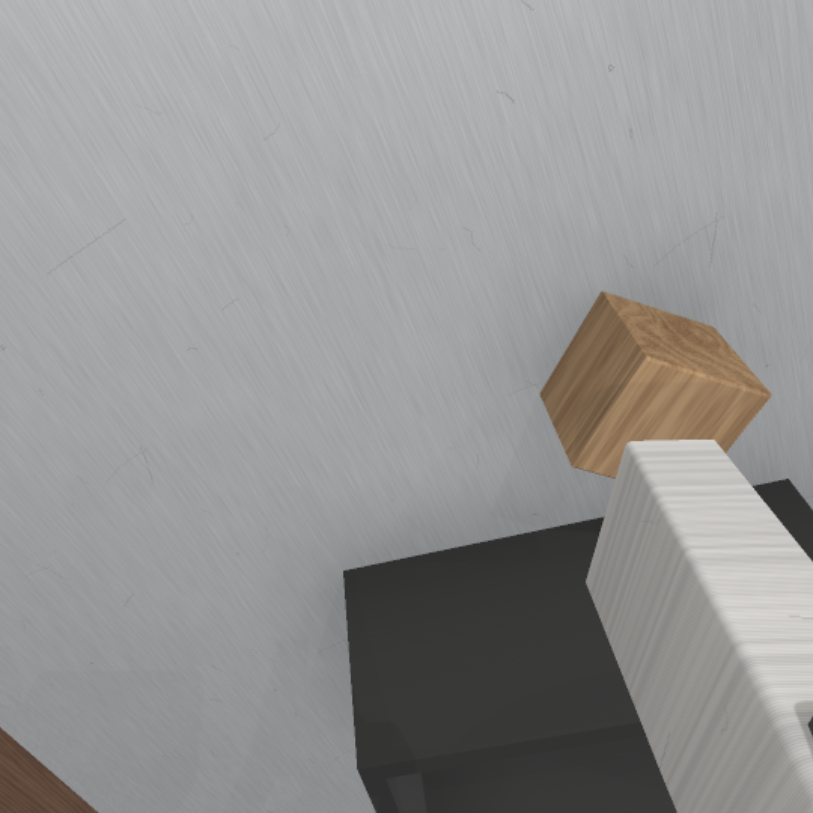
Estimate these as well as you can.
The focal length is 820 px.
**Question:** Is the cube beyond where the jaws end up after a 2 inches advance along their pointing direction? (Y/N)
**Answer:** Y

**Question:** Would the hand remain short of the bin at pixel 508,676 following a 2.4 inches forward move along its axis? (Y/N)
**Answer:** Y

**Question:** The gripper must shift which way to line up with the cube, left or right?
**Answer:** I'd say right.

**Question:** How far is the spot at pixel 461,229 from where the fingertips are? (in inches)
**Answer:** 5.9 inches from the fingertips.

